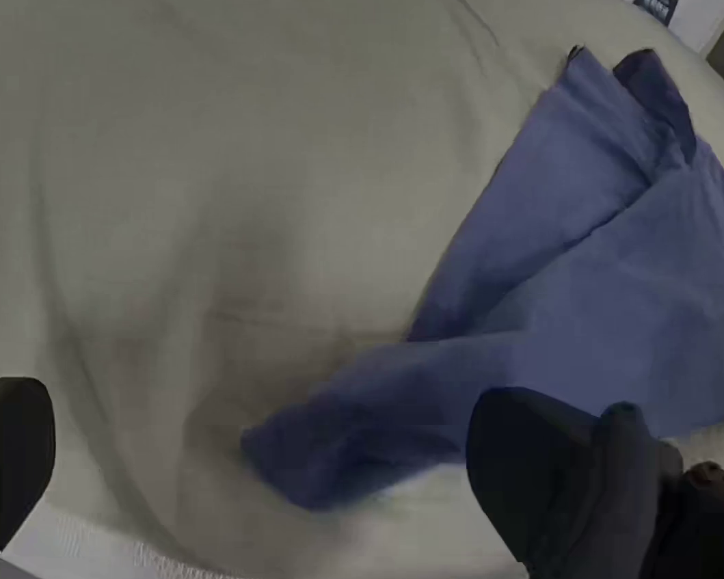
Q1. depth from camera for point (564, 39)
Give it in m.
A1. roughly 0.365 metres

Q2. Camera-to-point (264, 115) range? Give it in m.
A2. roughly 0.190 metres

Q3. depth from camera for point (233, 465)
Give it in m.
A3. roughly 0.132 metres

